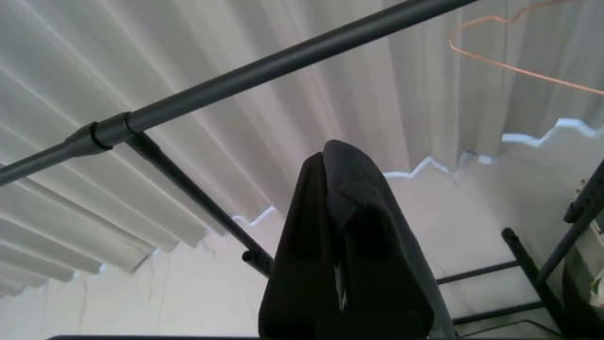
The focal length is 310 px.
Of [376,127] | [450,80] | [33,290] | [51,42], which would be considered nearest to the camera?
[51,42]

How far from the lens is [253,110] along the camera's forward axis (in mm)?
1092

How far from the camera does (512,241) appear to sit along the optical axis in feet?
3.702

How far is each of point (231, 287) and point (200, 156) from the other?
642 millimetres

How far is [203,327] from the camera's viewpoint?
1.367 meters

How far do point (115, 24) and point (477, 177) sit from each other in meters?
1.434

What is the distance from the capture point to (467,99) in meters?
1.131

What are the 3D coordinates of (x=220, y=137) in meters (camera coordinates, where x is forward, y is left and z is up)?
(1.137, 0.298, 0.130)

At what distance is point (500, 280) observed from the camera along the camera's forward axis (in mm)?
1096

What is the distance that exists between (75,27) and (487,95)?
132.3 cm

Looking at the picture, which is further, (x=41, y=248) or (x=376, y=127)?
(x=41, y=248)

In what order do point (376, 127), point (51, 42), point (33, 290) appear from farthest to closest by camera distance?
point (33, 290) → point (376, 127) → point (51, 42)

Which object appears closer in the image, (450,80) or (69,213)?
(450,80)

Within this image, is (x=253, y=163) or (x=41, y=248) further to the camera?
(x=41, y=248)

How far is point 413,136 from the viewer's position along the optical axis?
1.286 meters

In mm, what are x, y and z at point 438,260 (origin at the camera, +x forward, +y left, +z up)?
(1206, -541, -345)

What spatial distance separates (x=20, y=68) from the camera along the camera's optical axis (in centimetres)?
84.3

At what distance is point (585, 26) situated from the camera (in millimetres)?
949

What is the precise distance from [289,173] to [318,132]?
276mm

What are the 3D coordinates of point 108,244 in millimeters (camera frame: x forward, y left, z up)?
(1544, 977, -363)

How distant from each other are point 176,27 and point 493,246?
1.314 m

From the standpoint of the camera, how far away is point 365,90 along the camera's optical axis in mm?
1095

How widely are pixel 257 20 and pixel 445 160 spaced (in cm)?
101.4
